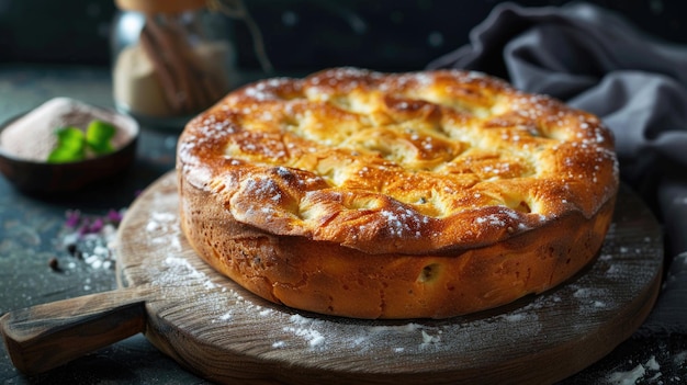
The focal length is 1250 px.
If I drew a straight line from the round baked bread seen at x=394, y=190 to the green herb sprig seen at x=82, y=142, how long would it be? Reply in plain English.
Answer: The distance separating the round baked bread seen at x=394, y=190 and the green herb sprig seen at x=82, y=142 is roughly 243 mm.
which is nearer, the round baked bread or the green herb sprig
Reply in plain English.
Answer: Between the round baked bread and the green herb sprig, the one more in the foreground is the round baked bread.
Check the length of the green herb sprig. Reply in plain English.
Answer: The true length of the green herb sprig, not its pixel size, is 45 mm.
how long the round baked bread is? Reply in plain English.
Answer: The physical length of the round baked bread comes to roughly 225 mm.
